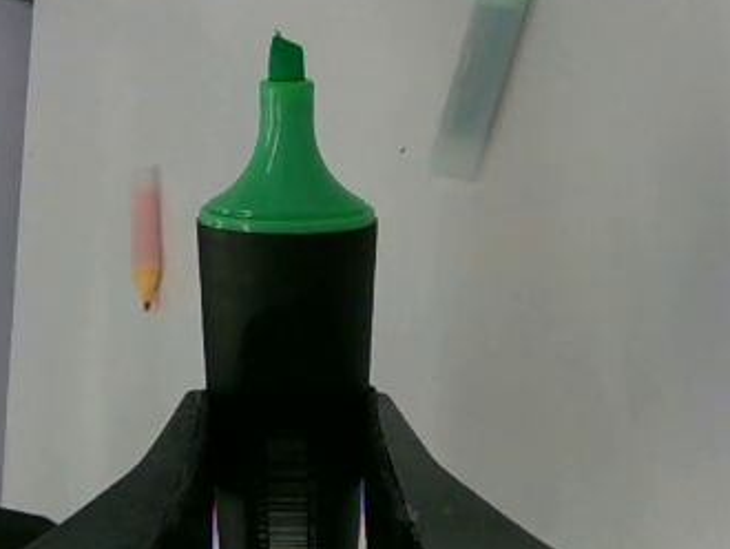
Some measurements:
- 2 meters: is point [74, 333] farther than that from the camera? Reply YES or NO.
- NO
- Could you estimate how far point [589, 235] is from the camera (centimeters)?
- 32.6 centimeters
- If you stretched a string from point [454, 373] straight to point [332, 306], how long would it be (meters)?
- 0.242 meters
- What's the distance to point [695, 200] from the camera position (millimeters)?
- 296 millimeters
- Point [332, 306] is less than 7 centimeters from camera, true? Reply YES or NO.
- NO
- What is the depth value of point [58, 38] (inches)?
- 31.5 inches
